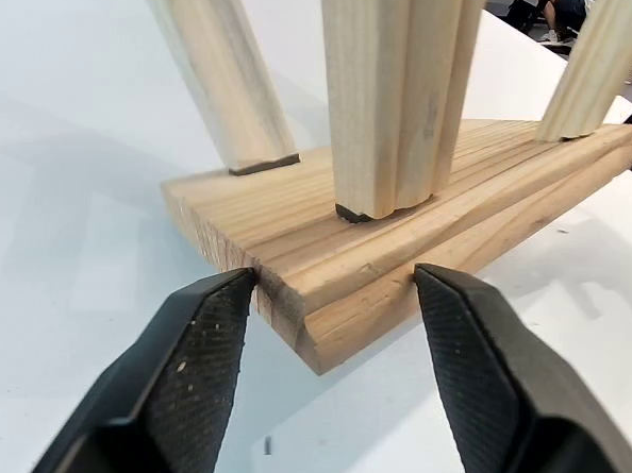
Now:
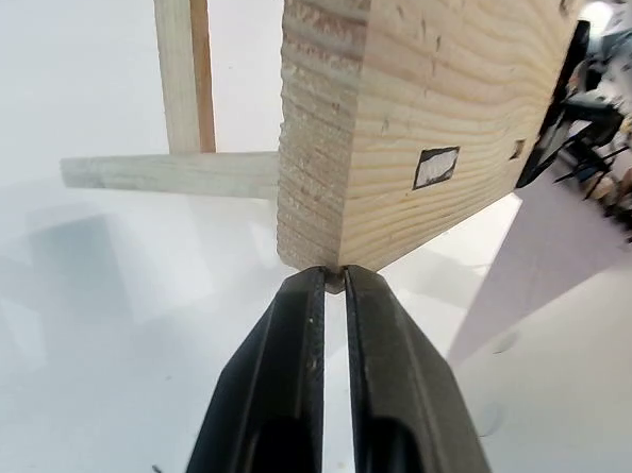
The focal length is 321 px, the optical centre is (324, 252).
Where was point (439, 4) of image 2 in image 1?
moved
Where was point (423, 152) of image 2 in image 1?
moved
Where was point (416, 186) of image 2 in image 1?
moved
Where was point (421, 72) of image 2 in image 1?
moved
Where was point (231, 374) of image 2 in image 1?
on the gripper
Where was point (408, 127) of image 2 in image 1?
moved
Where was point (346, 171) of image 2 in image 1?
moved
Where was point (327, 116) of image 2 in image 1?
moved
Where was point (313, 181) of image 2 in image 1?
moved
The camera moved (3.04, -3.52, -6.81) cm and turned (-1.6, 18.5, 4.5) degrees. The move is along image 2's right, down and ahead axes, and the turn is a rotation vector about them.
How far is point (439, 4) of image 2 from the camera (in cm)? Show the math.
Match in image 1: it moved, so can't triangulate
Depth: about 8.5 cm
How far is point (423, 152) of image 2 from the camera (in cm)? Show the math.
Match in image 1: it moved, so can't triangulate
Depth: about 11.0 cm
